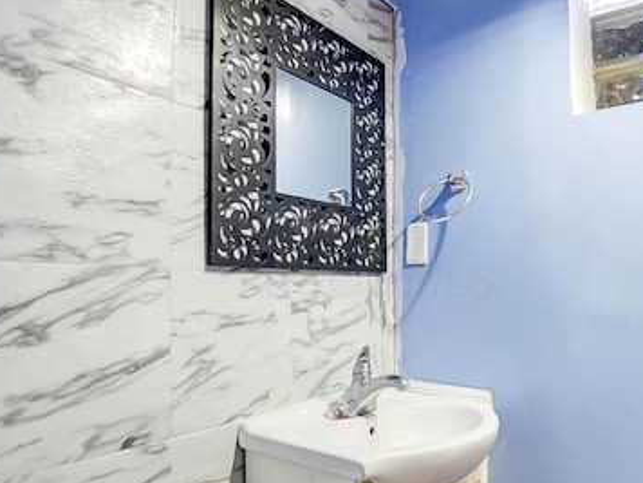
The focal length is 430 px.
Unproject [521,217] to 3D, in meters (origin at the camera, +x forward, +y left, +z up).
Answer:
(1.26, -0.62, 0.07)

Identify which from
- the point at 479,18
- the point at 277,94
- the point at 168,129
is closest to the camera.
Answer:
the point at 168,129

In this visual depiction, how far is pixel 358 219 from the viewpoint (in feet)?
4.49

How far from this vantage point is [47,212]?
0.79m

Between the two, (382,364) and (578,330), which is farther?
(382,364)

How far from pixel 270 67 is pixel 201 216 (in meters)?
0.42

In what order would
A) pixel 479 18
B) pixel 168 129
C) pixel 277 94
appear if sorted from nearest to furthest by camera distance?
pixel 168 129 → pixel 277 94 → pixel 479 18

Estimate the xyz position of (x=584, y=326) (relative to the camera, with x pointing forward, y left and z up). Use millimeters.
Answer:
(1106, -753, -242)

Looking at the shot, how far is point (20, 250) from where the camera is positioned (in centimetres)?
76

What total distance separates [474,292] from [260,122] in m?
0.82

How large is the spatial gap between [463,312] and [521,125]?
611 mm

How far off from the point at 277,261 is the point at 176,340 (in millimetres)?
305

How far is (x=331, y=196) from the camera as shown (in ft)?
4.26

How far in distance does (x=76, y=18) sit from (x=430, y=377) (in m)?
1.30

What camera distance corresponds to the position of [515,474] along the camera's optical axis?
118 cm

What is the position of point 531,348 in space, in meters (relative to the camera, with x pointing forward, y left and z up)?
(1.19, -0.64, -0.32)

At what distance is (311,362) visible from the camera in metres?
1.21

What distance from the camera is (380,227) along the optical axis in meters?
1.46

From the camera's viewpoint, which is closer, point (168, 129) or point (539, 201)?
point (168, 129)

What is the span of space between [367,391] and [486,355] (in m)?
0.44

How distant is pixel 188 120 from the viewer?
0.99m

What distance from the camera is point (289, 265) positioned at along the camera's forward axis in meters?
1.14

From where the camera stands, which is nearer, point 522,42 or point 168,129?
point 168,129
